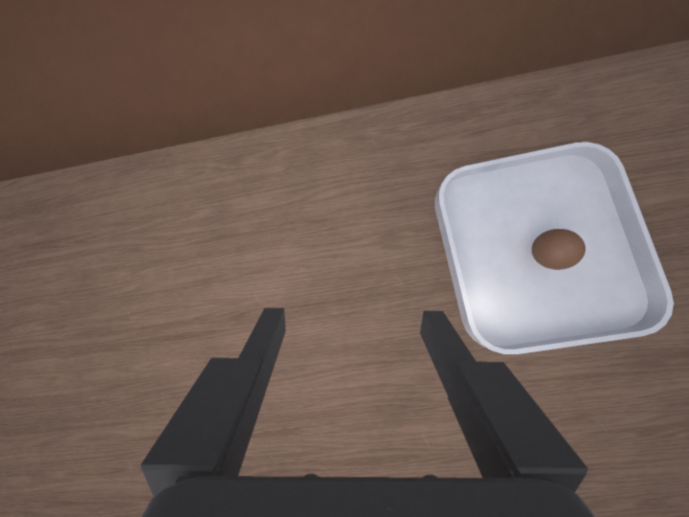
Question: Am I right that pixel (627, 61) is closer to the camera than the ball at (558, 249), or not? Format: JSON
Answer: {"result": false}

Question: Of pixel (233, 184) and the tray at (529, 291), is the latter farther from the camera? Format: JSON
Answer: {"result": false}

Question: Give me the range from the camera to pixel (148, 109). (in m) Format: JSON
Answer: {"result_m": 0.482}

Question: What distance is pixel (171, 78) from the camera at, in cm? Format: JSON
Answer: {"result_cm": 42.6}

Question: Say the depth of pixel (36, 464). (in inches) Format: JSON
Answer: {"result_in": 11.4}

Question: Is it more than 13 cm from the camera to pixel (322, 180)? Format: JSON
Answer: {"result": true}

